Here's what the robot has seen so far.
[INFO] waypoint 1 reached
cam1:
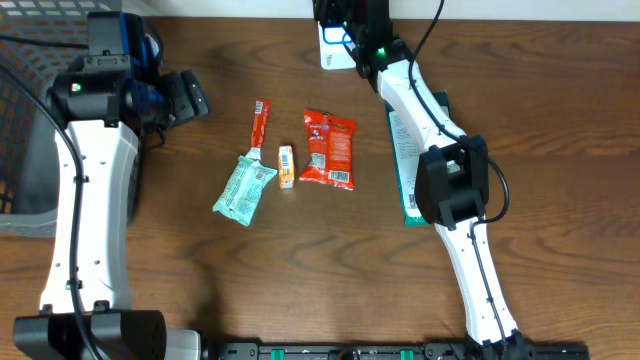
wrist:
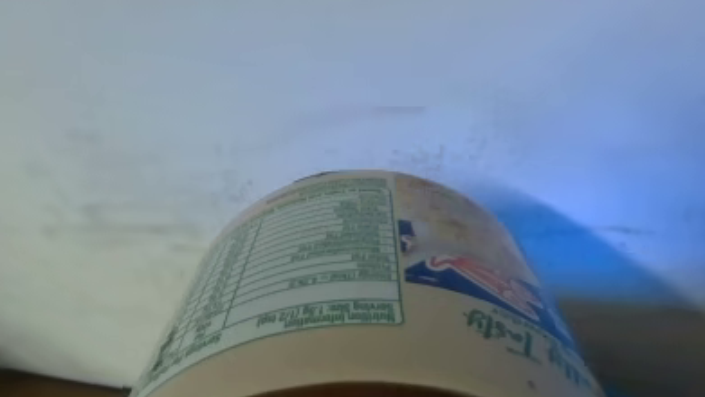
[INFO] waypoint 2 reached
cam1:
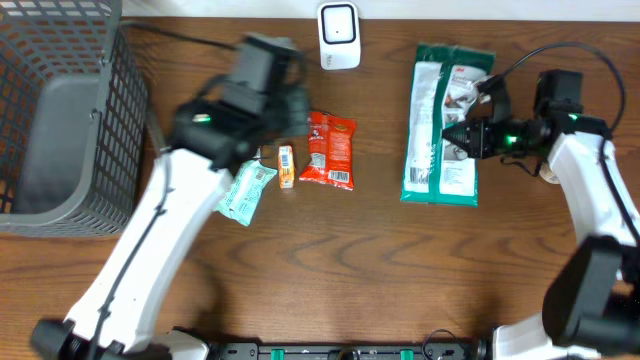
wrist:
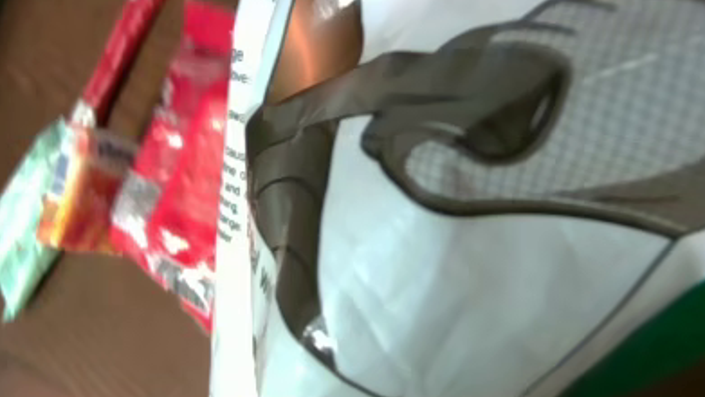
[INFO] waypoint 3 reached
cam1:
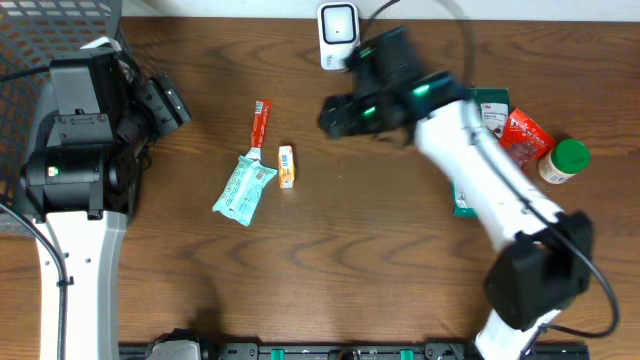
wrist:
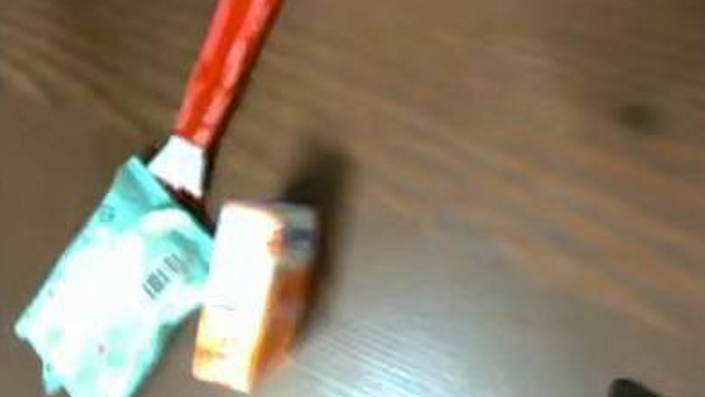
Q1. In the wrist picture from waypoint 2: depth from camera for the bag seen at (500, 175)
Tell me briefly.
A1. The depth is 71 millimeters.

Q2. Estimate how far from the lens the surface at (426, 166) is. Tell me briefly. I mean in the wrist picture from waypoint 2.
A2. About 73 millimeters from the camera.

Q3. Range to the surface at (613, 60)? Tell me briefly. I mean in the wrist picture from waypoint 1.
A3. I'd estimate 108 millimeters.

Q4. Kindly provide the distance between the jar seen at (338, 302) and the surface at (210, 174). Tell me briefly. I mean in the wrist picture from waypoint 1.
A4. Roughly 113 millimeters.

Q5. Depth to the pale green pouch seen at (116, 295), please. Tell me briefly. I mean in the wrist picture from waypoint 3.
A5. Approximately 288 millimeters.

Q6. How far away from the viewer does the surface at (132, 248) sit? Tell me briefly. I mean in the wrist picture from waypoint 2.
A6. Around 315 millimeters.

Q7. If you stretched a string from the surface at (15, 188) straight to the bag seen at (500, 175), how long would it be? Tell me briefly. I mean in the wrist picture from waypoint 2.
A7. My estimate is 445 millimeters.

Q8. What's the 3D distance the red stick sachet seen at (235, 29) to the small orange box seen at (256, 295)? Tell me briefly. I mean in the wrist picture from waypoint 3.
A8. Estimated: 133 millimeters.

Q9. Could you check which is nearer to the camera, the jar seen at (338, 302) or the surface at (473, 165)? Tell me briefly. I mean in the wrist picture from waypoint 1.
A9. The closer one is the jar seen at (338, 302).

